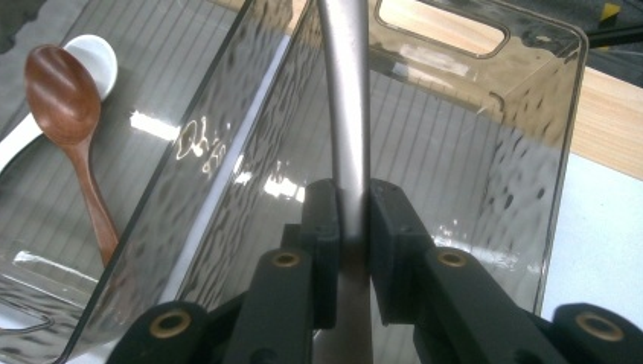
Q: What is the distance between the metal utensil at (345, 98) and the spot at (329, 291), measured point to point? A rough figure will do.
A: Around 2 inches
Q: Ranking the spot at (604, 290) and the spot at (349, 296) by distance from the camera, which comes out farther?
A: The spot at (604, 290)
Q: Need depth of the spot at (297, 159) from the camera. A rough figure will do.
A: Around 9 inches
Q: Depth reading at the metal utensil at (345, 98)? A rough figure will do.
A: Around 3 inches
